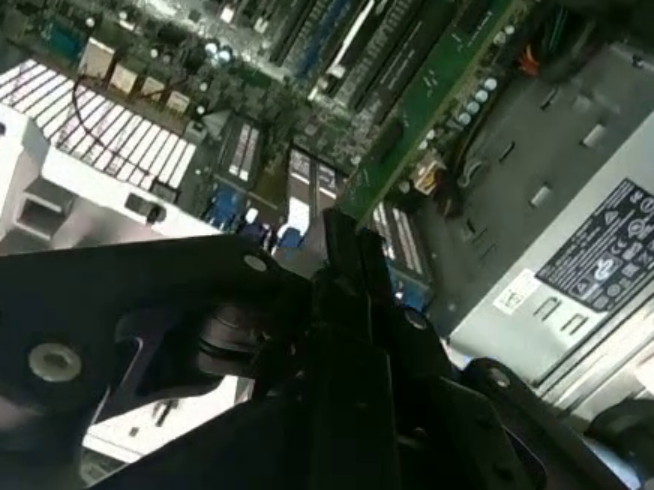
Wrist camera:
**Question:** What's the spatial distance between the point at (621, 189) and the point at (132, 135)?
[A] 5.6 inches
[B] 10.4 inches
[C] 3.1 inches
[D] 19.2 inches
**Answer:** [B]

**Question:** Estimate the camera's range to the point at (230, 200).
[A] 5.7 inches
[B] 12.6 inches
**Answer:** [B]

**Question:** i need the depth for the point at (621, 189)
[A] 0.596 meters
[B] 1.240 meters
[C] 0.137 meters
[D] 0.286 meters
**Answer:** [D]

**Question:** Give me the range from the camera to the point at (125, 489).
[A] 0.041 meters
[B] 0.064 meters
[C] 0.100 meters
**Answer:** [B]

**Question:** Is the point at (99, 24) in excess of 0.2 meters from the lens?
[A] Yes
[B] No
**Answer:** [A]

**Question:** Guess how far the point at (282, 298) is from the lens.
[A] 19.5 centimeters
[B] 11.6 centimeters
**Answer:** [B]

